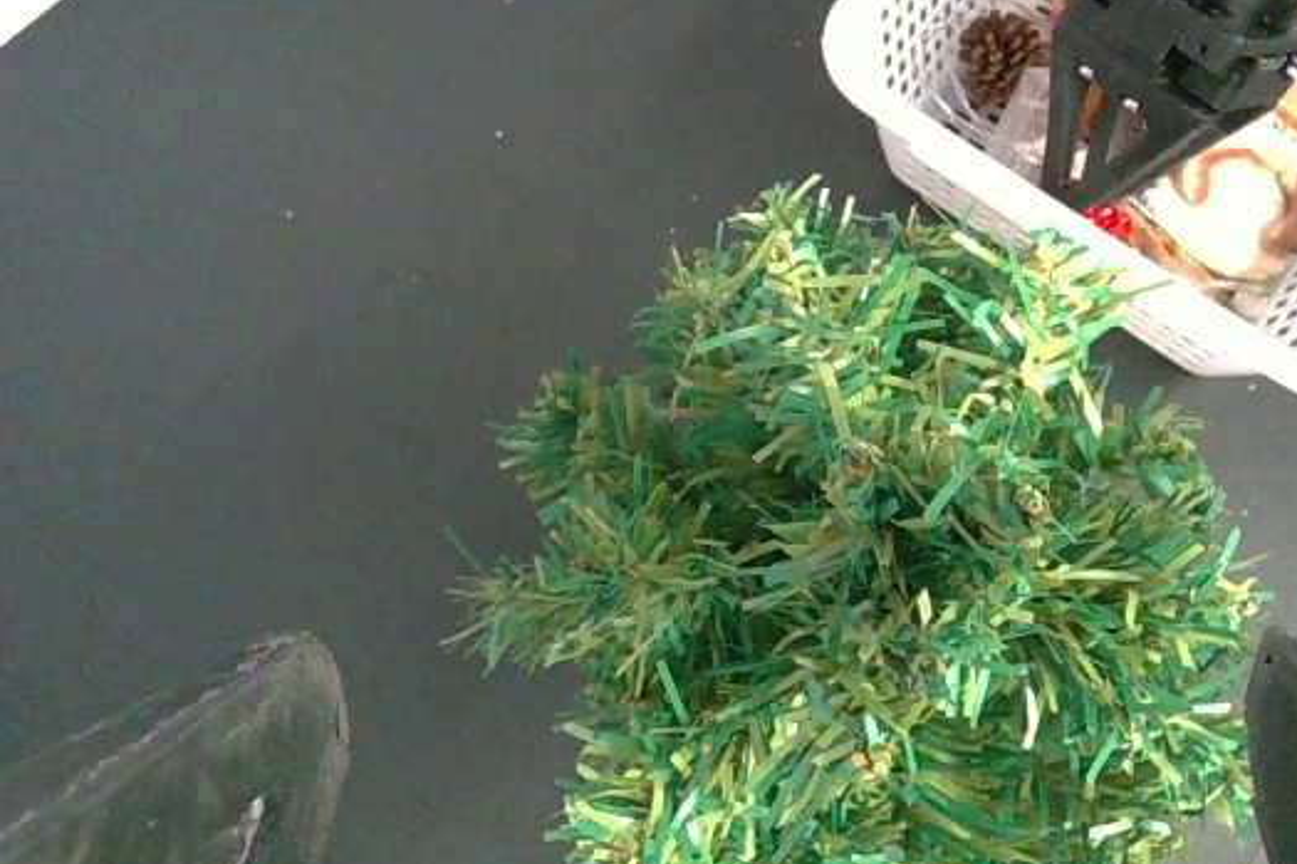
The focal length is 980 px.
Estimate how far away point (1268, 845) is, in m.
0.091
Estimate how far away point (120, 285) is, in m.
0.447
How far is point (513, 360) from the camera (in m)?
0.448
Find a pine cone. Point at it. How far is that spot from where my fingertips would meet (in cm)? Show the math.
Where the fingertips would meet: pixel (802, 689), depth ≈ 9.6 cm
Pine cone: pixel (998, 48), depth ≈ 47.7 cm
Forward = object depth − fingertip depth = 47.7 − 9.6 = 38.1 cm
Right of the fingertips ≈ 9.9 cm
Down from the fingertips ≈ -18.3 cm
Distance = √(forward² + right² + down²) = √(38.1² + 9.9² + (-18.3)²) = 43.4 cm
